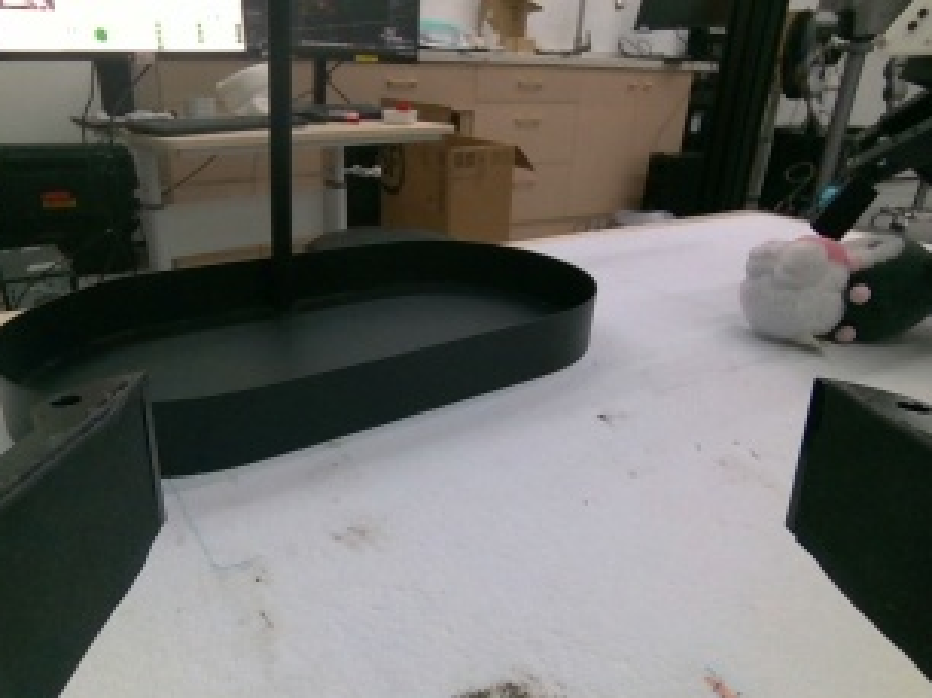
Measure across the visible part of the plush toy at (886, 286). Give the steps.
Actual size ≈ 5.3 cm
Edge pixels: (886, 239), (886, 336)
Apparent size = 336 − 239 = 97 px
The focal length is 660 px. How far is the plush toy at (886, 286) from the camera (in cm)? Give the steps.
Distance from the camera = focal length × actual size / apparent size = 660 × 5.3 / 97 = 36.1 cm
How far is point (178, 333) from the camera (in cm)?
35.1
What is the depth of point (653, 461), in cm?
25.0
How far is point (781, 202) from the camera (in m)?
3.509
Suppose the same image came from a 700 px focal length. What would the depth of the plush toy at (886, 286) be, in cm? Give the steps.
Distance from the camera = focal length × actual size / apparent size = 700 × 5.3 / 97 = 38.2 cm
